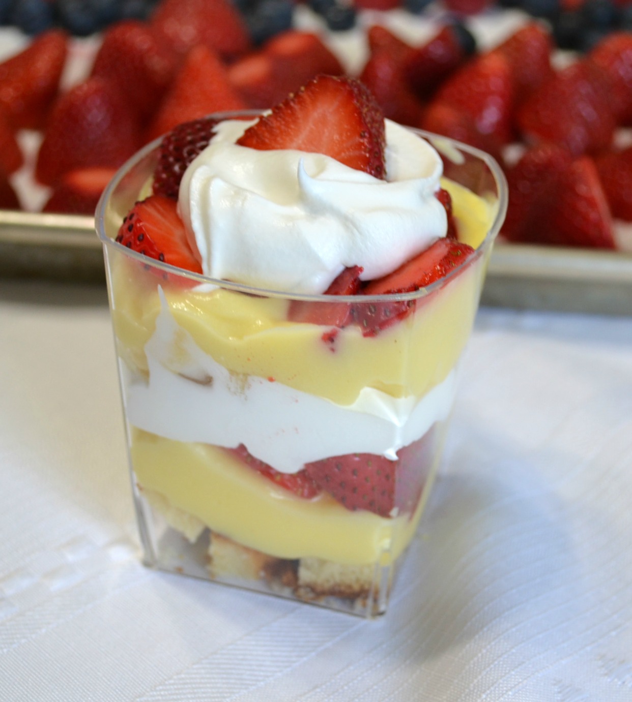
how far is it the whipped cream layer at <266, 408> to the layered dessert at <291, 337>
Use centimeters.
About 1.5 centimetres.
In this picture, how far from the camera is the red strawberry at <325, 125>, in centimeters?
About 21.1 centimetres.
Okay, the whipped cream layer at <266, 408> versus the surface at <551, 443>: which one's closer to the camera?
The whipped cream layer at <266, 408>, by the look of it.
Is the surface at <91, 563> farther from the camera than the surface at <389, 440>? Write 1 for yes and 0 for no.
1
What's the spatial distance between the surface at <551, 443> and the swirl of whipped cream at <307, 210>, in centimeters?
I'd say 9.3 centimetres.
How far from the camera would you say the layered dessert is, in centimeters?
Estimated at 18.8 centimetres.
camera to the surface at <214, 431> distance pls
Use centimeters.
Depth: 20.5 centimetres.
